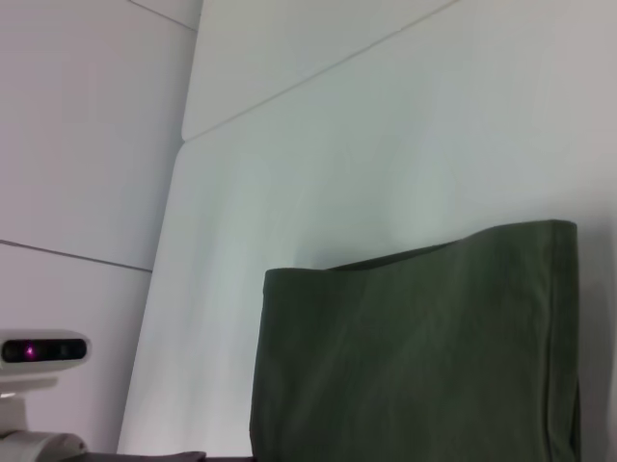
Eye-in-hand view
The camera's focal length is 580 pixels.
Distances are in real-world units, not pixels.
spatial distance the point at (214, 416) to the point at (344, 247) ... 26 cm
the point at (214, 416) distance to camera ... 62 cm
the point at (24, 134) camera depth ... 82 cm
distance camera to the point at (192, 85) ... 91 cm
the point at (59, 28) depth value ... 85 cm
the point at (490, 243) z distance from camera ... 36 cm
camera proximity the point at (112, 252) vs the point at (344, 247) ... The point at (344, 247)
